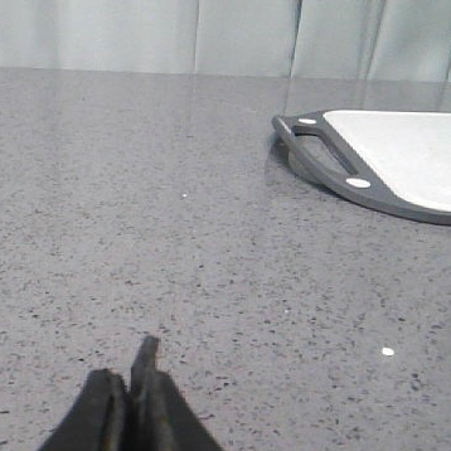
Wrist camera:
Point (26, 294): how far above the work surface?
0.0 centimetres
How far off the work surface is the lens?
14.5 centimetres
